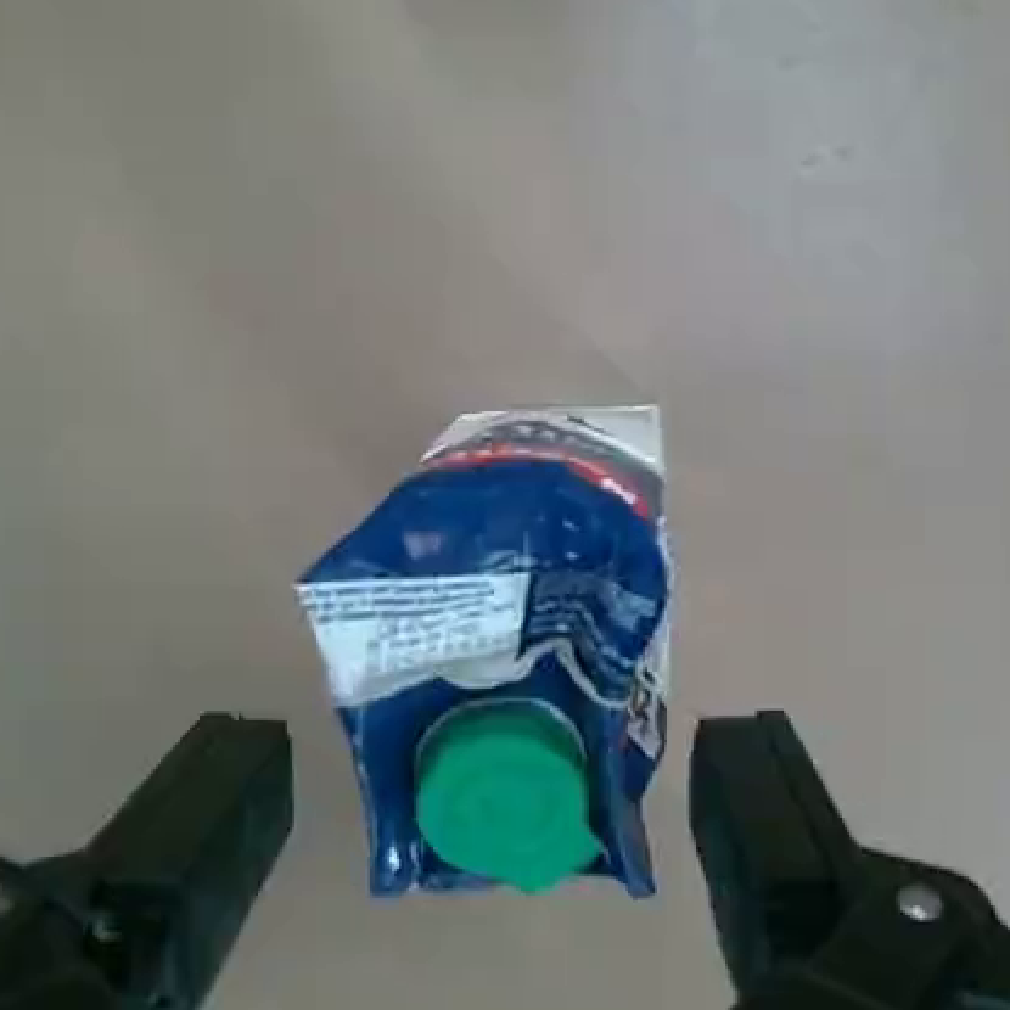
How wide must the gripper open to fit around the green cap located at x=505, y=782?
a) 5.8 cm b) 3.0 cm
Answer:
b
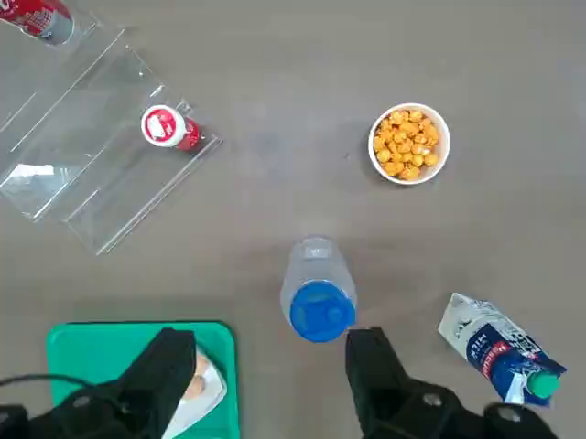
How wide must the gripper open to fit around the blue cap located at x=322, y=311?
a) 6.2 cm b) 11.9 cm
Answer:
a
